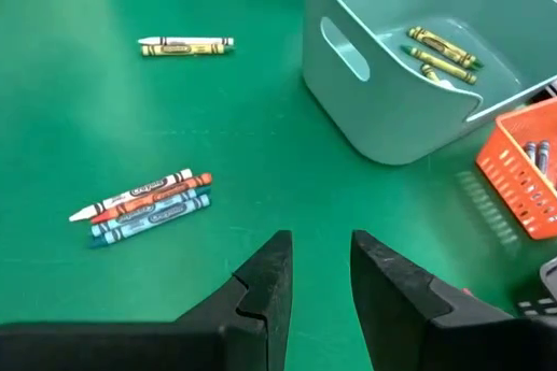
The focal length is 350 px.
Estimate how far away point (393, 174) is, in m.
0.32
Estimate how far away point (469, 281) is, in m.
0.28
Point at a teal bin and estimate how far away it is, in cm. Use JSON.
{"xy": [401, 114], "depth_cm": 24.6}
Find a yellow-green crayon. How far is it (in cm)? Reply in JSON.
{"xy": [451, 52], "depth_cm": 39.9}
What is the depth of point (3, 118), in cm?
28.8
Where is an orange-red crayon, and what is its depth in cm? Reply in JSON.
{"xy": [200, 181], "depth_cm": 28.2}
